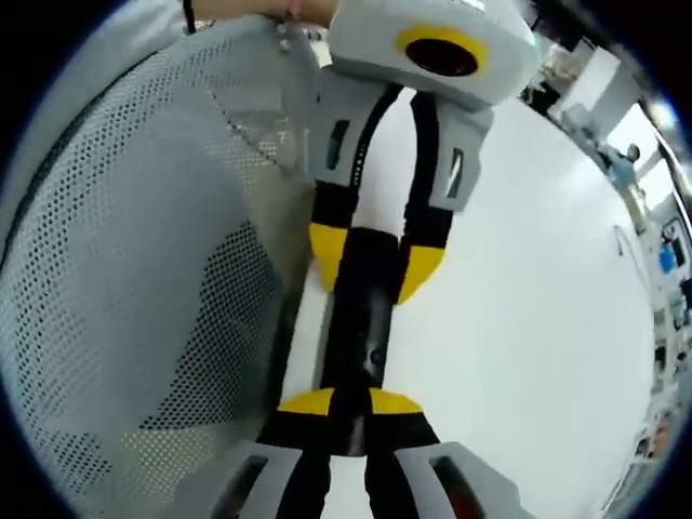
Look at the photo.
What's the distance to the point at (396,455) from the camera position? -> Maybe 4.9cm.
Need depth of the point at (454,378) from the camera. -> Roughly 14.0cm from the viewpoint.
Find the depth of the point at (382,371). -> The depth is 13.3cm.
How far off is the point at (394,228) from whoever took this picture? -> About 17.4cm from the camera.
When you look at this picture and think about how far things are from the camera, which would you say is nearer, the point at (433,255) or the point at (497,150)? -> the point at (433,255)
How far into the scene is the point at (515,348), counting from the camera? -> 14.9cm from the camera.
